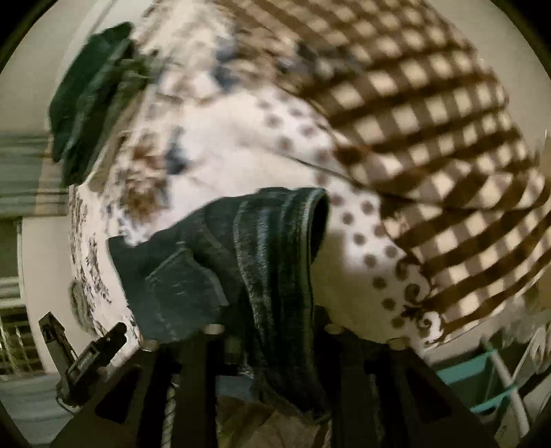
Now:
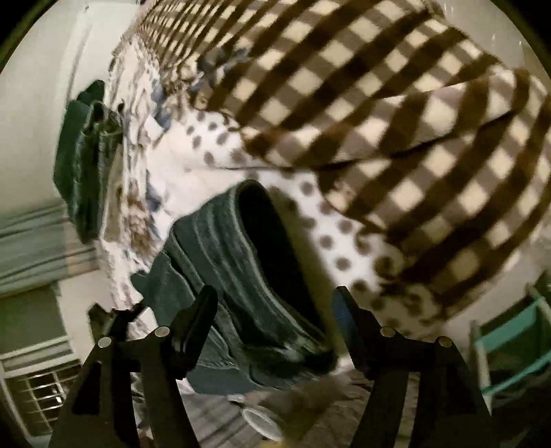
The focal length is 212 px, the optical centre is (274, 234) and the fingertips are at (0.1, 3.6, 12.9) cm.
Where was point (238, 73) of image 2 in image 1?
[344, 77]
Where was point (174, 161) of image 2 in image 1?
[229, 129]
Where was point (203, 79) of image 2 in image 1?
[301, 64]
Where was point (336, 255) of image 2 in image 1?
[375, 274]
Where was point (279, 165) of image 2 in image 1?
[357, 180]
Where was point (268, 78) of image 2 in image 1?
[377, 100]
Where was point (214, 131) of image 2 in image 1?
[298, 119]
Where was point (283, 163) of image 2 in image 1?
[363, 180]
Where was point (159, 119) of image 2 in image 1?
[220, 78]
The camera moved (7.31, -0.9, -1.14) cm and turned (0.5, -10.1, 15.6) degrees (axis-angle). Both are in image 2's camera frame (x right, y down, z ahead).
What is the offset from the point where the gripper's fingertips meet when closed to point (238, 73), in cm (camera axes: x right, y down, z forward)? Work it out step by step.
Same point in image 1: (344, 77)
Lens distortion: too large to triangulate
Depth ≈ 13.1 cm
Right of the camera ≈ -2.9 cm
Down from the camera ≈ -12.8 cm
Offset = (right, down, depth) - fingertips = (-2.9, -12.8, 13.1) - (0.1, 3.6, 12.9) = (-3.0, -16.4, 0.2) cm
Would closing now pinch that exact spot? no
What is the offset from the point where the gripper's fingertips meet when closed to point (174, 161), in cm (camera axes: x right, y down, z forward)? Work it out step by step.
Same point in image 1: (229, 129)
Lens distortion: too large to triangulate
Depth ≈ 21.0 cm
Right of the camera ≈ -11.3 cm
Down from the camera ≈ -8.2 cm
Offset = (right, down, depth) - fingertips = (-11.3, -8.2, 21.0) - (0.1, 3.6, 12.9) = (-11.4, -11.8, 8.1) cm
Would closing now pinch that exact spot? no
